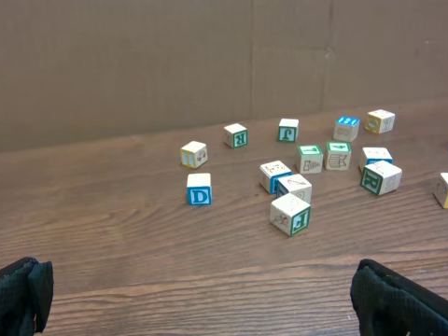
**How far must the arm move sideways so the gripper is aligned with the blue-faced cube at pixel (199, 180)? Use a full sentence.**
Seen from the wrist camera, the blue-faced cube at pixel (199, 180) is offset from the fingertips by 1.1cm to the right.

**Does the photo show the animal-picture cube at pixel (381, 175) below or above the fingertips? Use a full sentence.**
The animal-picture cube at pixel (381, 175) appears above the fingertips in the photo.

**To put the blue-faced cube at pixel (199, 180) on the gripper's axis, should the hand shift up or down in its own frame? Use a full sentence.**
For pointing at the blue-faced cube at pixel (199, 180), the required vertical shift in the gripper's frame is down.

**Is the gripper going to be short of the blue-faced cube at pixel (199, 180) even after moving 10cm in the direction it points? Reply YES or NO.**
YES

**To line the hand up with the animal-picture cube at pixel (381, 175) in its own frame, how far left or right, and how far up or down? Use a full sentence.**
To line the gripper up with the animal-picture cube at pixel (381, 175) in its own frame, it should move 22.9cm to the right and 9.4cm down.

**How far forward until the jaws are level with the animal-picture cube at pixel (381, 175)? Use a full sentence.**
Counting only the direction the gripper points, the animal-picture cube at pixel (381, 175) is ahead of the jaw tips by 25.0cm.

